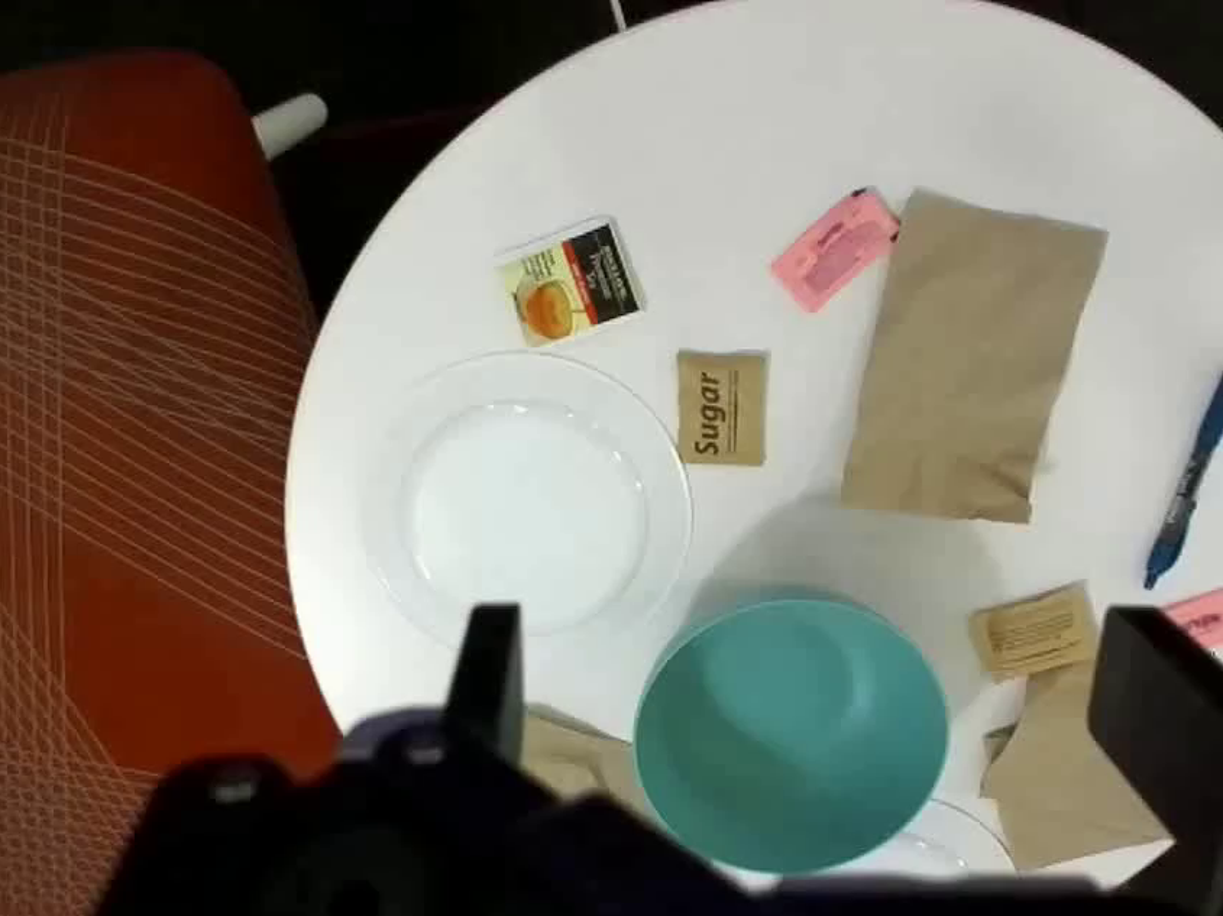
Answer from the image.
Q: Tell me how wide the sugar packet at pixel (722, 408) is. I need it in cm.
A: 4.6 cm.
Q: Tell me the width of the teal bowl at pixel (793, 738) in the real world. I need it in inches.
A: 6.7 in.
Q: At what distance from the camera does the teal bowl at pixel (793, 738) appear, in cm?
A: 63.4 cm.
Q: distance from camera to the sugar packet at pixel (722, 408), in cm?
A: 57.2 cm.
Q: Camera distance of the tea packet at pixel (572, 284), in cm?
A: 55.4 cm.
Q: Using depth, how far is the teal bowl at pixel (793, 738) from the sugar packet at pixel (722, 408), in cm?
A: 20.6 cm.
